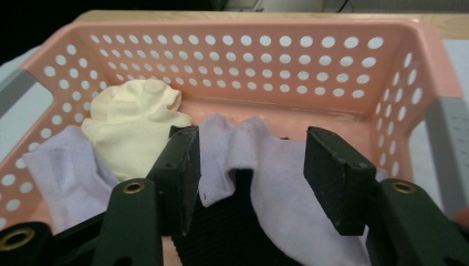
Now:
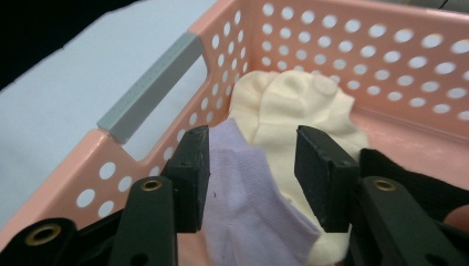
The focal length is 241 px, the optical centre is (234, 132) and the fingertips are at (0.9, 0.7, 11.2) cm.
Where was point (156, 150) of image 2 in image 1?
[5, 160]
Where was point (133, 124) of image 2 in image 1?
out of view
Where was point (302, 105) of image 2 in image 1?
[137, 105]
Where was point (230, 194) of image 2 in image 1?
[64, 180]
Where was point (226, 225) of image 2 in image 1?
[61, 203]
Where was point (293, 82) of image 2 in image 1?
[131, 88]
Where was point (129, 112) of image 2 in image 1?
out of view
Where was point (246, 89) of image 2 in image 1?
[101, 101]
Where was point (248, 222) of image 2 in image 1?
[78, 197]
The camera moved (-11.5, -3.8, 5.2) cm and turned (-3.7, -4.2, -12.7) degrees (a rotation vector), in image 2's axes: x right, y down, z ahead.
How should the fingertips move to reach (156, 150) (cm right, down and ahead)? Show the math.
In image 1: (5, 160)
Lens distortion: small
With the camera's turn undone = (5, 160) rotated by (3.7, 4.2, 12.7) degrees = (37, 97)
Disparity in x = 37 − 156 = -119 px
Pixels from centre = 37 − 234 = -197 px
Depth = (focal length × move right − pixels from centre × move ahead) ÷ disparity = (241 × (-11.5) − (-197) × 5.2) ÷ (-119) = (-2771.5 − (-1024.4)) ÷ (-119) = -1747.1 ÷ (-119) = 14.7 cm
Right of the camera = (x − centre x) × depth ÷ focal length = (156 − 234) × 14.7 ÷ 241 = -4.8 cm
Down from the camera = (y − centre y) × depth ÷ focal length = (150 − 132) × 14.7 ÷ 241 = 1.1 cm
Offset = (right, down, depth) − fingertips = (-4.8, 1.1, 14.7) − (0.9, 0.7, 11.2) = (-5.7, 0.4, 3.5) cm
Between the fingers? no
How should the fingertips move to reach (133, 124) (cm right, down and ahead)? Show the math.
In image 1: out of view, so can't triangulate
Estimated depth ≈ 12.4 cm
Right of the camera = (x − centre x) × depth ÷ focal length = (133 − 234) × 12.4 ÷ 241 = -5.2 cm
Down from the camera = (y − centre y) × depth ÷ focal length = (124 − 132) × 12.4 ÷ 241 = -0.4 cm
Offset = (right, down, depth) − fingertips = (-5.2, -0.4, 12.4) − (0.9, 0.7, 11.2) = (-6.1, -1.1, 1.2) cm
Between the fingers? no
